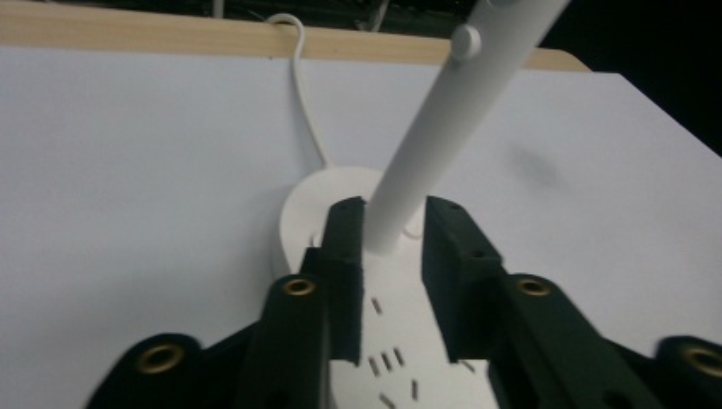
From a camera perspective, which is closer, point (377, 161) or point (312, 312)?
point (312, 312)

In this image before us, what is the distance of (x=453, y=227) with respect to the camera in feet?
0.288

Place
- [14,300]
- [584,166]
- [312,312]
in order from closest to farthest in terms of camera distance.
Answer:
[312,312] < [14,300] < [584,166]

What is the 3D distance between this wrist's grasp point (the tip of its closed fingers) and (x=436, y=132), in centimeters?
4.4

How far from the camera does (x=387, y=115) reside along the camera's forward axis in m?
0.324

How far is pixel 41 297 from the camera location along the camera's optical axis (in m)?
0.160

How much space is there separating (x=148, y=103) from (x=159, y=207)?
0.285 feet

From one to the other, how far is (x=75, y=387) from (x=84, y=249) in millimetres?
63

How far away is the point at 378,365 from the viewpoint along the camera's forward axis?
0.155 meters

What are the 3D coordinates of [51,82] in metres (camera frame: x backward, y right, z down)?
(-0.231, -0.194, -0.077)

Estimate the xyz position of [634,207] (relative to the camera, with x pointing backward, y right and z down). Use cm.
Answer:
(-36.9, 27.5, 0.2)

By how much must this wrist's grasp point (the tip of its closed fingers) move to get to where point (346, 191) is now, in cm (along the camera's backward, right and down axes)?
(-9.8, -1.8, -1.5)

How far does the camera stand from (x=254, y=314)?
0.185 m

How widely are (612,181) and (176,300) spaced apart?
0.416 meters

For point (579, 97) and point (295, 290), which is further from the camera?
point (579, 97)

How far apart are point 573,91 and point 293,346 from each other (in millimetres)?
560

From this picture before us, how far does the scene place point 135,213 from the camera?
195 millimetres

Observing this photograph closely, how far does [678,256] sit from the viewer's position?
341 millimetres

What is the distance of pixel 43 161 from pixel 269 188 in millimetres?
120

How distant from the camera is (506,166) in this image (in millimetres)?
337

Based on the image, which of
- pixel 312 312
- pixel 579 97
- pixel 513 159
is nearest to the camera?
pixel 312 312

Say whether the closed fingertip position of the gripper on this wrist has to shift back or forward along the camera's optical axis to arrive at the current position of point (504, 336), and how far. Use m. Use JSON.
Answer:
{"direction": "back", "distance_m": 0.048}

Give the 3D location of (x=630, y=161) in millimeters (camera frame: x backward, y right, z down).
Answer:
(-428, 315, -51)

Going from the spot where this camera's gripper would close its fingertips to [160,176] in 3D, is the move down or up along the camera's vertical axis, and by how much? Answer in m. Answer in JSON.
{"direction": "up", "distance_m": 0.024}

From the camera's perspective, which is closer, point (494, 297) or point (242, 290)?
point (494, 297)

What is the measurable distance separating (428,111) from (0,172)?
0.215 metres

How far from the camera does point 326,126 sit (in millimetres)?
288
